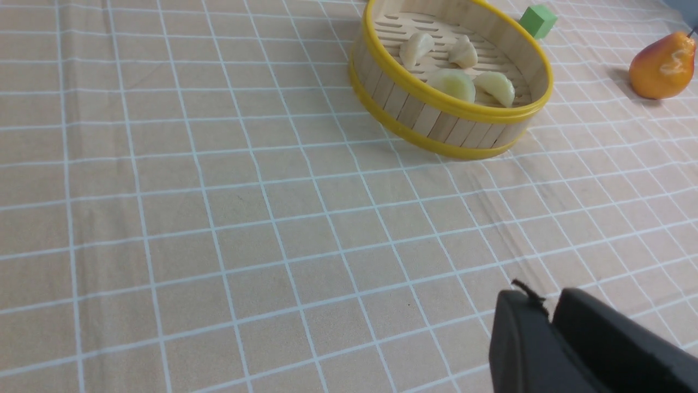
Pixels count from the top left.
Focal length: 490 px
### How far does the camera sit from the spot at (342,232)?
0.432 metres

### What is the distance between the camera and the spot at (482,311)?
0.426 metres

### What is the Euclidean distance between the spot at (342,232) and the spot at (84,329)?
0.207 metres

### If you stretched a string from the spot at (482,311) straight to the spot at (341,102), how long would it be?
0.267 metres

